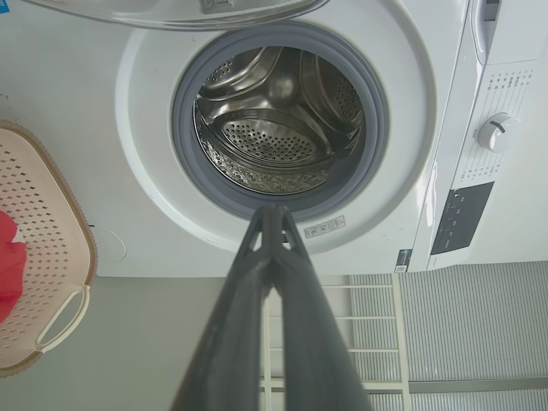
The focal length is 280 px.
Find the difference in distance from the camera, point (84, 365) versus point (48, 80).
Answer:
Looks like 249 mm.
Which is at a greater distance from the camera, point (12, 155) or point (114, 232)?
Answer:
It would be point (114, 232).
From point (481, 94), how far is point (508, 135)?
Answer:
Looks like 79 mm.
